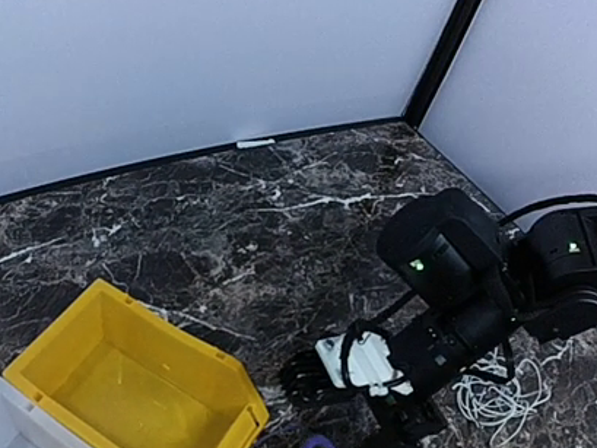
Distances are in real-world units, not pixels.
How far is point [377, 91] to point [282, 21]? Answer: 29.1 centimetres
How far off is point [174, 145] from whoever took this picture? Answer: 67.8 centimetres
How far is point [234, 326] from me, looking through this camera? Answer: 49.1 centimetres
Camera-to-point [101, 83] range? Answer: 53.8 centimetres
Find the distance between point [101, 83] and point [174, 145]. Answer: 16.0 centimetres
How much is the distance from point [234, 326] to point [54, 99]? Answer: 32.6 centimetres
What depth does the camera see point [54, 99] at? Answer: 51.3 centimetres
